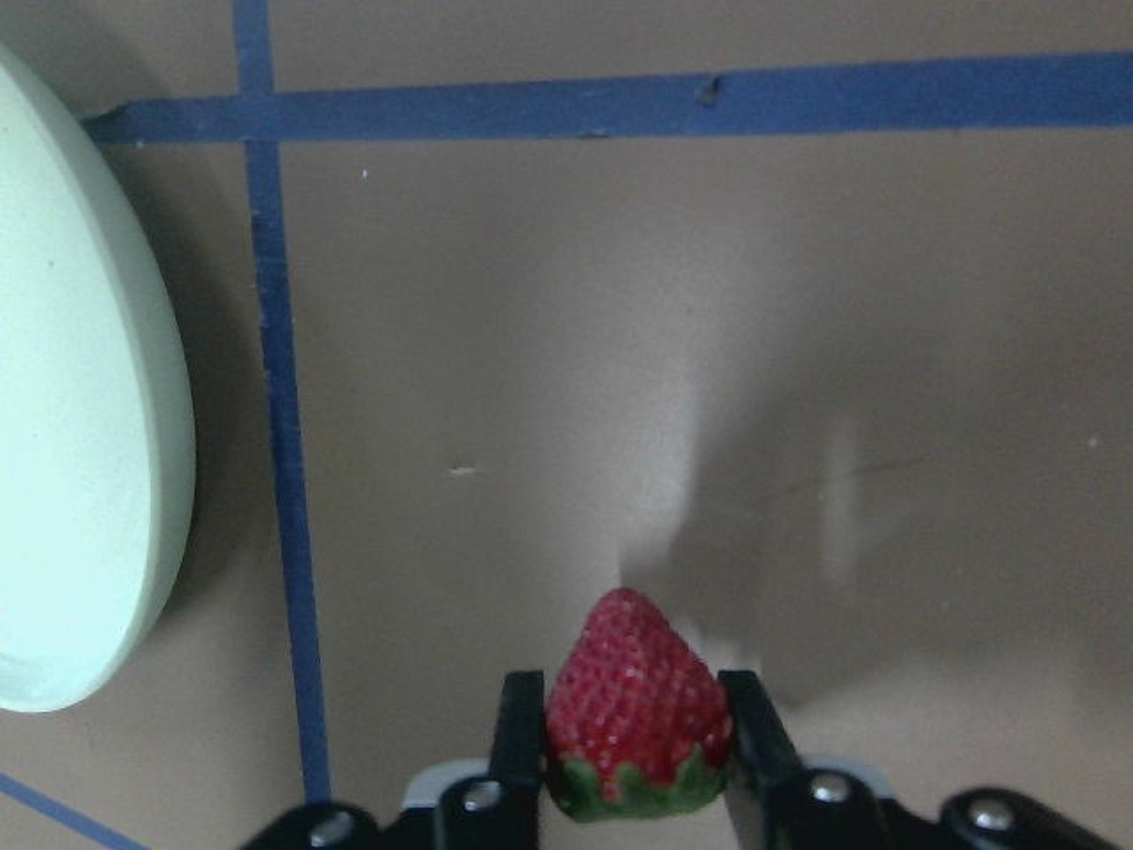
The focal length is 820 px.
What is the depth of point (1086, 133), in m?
0.115
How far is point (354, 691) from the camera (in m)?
0.210
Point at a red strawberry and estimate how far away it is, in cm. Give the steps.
Pixel: (638, 710)
Opposite edges: (548, 709), (726, 698)
Size in pixels = sqrt((726 - 548)**2 + (709 - 698)**2) = 178 px
Real size ~ 3.0 cm
Depth = focal length * real size / size in pixels = 820 * 3.0 / 178 = 13.8 cm
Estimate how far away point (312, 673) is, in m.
0.215
